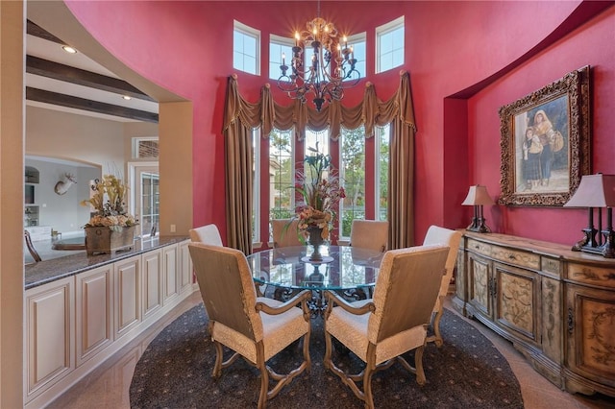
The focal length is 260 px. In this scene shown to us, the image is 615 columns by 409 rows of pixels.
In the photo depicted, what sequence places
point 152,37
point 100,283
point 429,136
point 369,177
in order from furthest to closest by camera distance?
1. point 369,177
2. point 429,136
3. point 152,37
4. point 100,283

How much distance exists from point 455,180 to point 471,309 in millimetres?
1712

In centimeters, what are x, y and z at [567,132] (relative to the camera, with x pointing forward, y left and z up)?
(233, -229, 64)

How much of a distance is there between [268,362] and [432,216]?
118 inches

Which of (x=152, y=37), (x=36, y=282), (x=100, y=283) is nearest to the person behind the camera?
(x=36, y=282)

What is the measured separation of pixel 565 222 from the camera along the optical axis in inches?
93.9

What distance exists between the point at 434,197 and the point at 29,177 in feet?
35.7

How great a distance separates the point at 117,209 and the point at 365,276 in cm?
240

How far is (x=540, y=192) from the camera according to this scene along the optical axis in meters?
2.61

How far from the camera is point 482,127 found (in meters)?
3.48

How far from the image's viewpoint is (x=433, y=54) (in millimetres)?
3844

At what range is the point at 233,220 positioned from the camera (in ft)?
13.7

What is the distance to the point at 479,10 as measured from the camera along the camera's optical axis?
3.19 metres

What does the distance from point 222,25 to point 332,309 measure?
4499mm

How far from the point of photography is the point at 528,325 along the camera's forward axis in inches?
85.7

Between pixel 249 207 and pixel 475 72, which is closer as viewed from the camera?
pixel 475 72

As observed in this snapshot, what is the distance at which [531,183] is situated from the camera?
2715 millimetres

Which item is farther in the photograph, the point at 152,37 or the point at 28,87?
the point at 28,87

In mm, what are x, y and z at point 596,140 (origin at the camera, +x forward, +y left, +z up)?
(2143, -2337, 517)

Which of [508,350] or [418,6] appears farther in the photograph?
[418,6]

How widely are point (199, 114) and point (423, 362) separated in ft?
13.1

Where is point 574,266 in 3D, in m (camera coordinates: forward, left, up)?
(1.82, -1.84, -0.43)

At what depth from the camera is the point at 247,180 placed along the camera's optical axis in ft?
14.3
